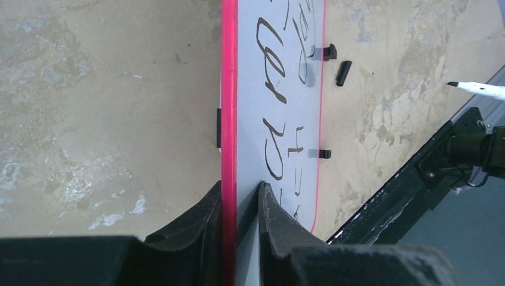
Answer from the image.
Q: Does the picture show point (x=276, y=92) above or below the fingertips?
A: above
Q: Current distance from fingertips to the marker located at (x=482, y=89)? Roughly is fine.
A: 188 mm
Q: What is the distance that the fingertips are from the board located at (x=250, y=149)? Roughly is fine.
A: 31 mm
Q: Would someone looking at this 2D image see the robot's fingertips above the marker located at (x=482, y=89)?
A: no
